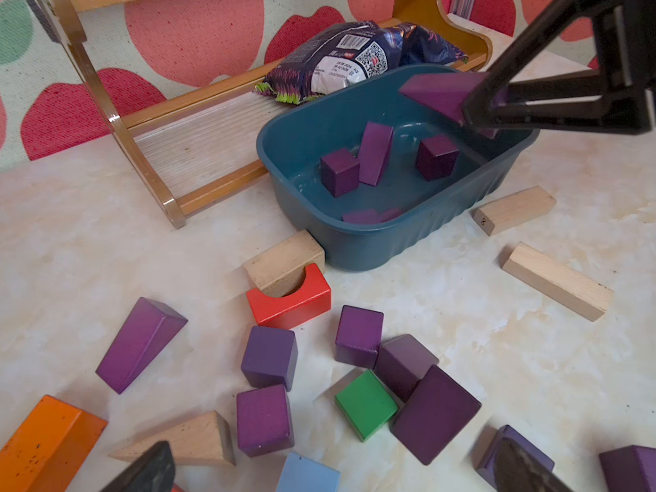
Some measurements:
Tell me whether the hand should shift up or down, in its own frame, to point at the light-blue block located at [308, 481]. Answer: down
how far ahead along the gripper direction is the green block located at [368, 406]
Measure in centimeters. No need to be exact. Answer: 8 centimeters
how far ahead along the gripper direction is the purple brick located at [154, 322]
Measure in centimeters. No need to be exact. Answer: 13 centimeters
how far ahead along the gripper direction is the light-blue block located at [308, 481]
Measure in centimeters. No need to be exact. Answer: 4 centimeters
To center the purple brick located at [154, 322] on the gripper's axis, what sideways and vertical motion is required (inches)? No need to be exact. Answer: left by 5 inches, then down by 2 inches
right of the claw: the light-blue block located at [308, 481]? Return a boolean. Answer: false
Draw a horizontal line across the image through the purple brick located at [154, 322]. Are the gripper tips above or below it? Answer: below
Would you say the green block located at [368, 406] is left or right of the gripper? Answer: right
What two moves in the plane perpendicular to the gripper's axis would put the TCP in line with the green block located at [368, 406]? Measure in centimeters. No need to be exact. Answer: right by 2 centimeters, then down by 7 centimeters
